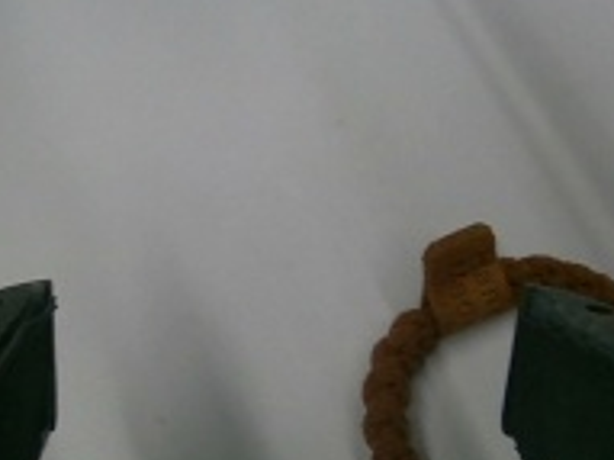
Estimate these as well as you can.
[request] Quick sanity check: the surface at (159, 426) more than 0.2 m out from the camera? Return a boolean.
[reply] False
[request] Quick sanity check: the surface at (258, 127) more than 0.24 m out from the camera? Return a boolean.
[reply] False
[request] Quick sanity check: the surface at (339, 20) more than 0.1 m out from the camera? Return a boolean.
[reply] True
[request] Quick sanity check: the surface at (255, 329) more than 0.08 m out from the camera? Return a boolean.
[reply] True
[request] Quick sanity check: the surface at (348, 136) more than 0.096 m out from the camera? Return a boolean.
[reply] True
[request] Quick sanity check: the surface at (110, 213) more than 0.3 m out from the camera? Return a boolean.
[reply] False
